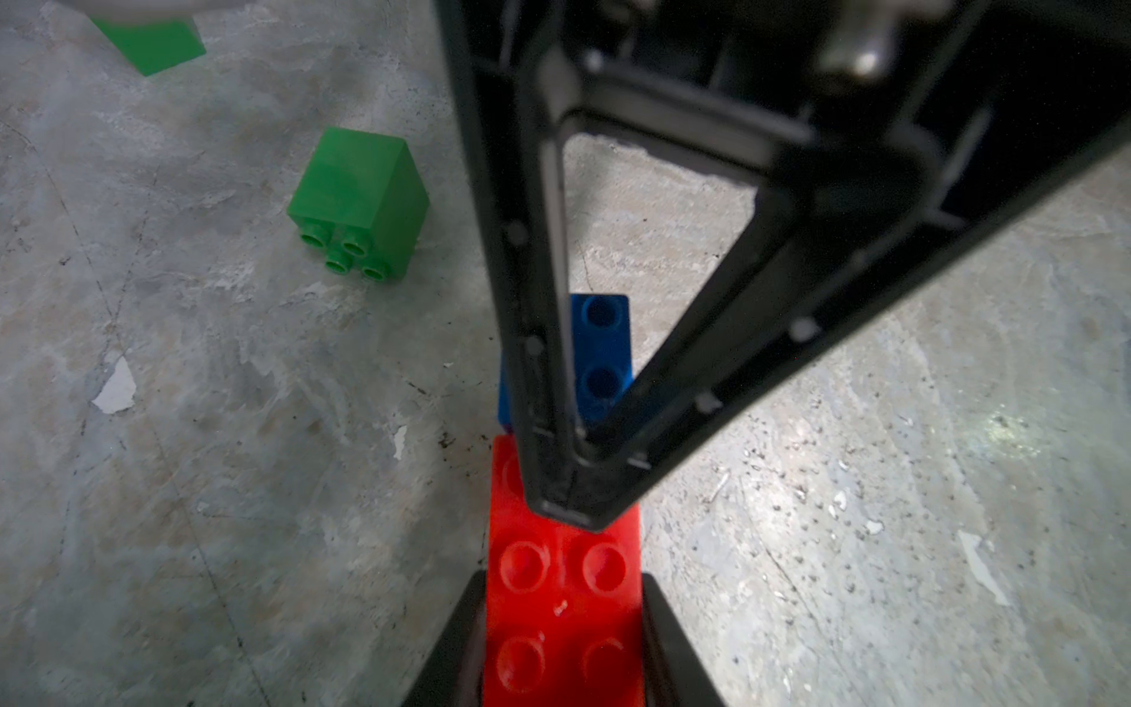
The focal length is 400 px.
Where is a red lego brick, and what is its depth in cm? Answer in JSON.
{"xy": [563, 575], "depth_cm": 8.0}
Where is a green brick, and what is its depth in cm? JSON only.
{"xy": [359, 204], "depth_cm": 14.2}
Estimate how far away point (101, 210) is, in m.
0.180
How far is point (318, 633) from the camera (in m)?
0.129
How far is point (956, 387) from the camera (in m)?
0.154
